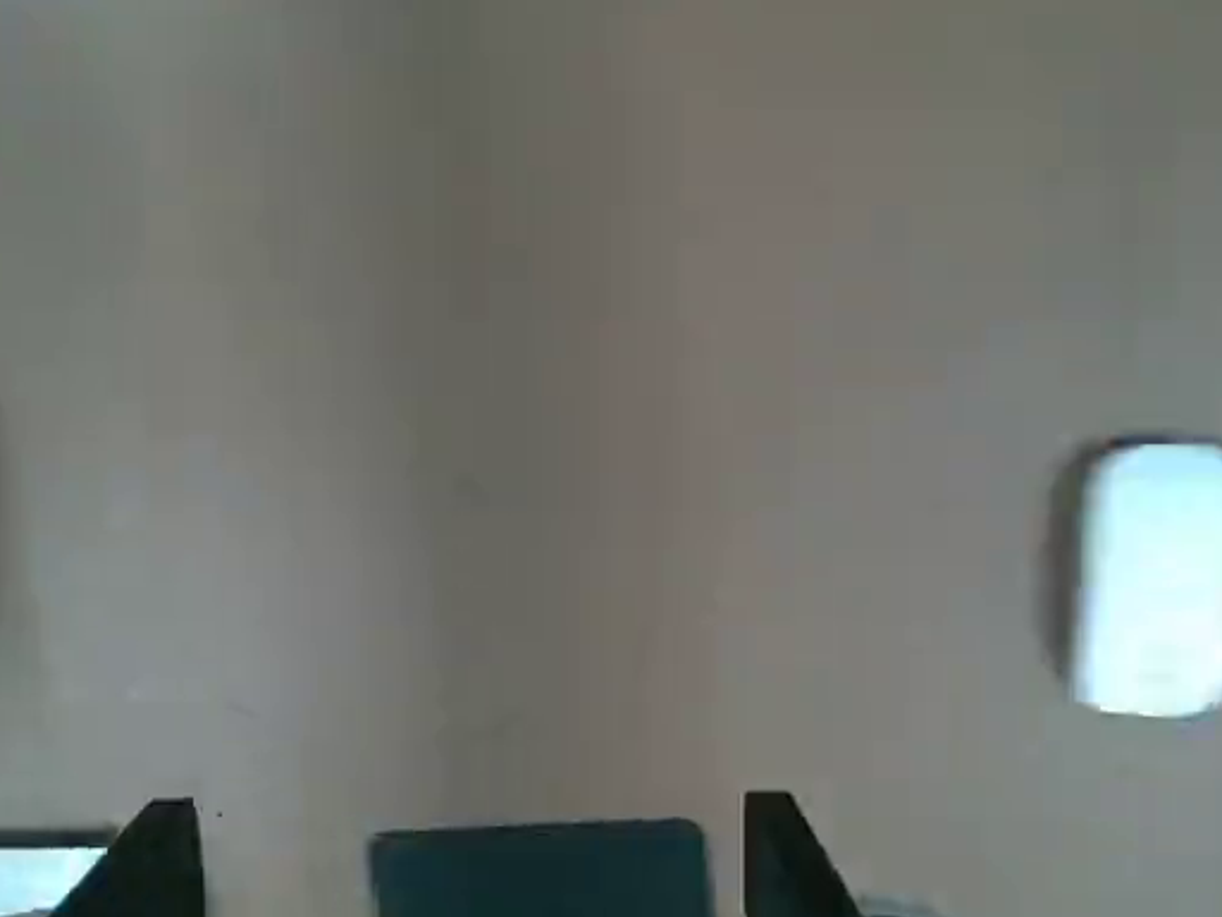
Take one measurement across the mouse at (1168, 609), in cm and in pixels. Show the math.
True span: about 11.3 cm
Endpoints: (1160, 717), (1182, 443)
Span in pixels = sqrt((1182 - 1160)^2 + (717 - 443)^2) = 275 px
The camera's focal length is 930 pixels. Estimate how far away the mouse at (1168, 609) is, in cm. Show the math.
Distance from the camera = focal length * true span / span in pixels = 930 * 11.3 / 275 = 38.2 cm
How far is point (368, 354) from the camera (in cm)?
41.4
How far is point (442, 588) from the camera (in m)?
0.423
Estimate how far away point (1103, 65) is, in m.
0.350
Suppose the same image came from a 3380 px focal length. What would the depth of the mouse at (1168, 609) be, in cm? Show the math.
Distance from the camera = focal length * true span / span in pixels = 3380 * 11.3 / 275 = 138.9 cm
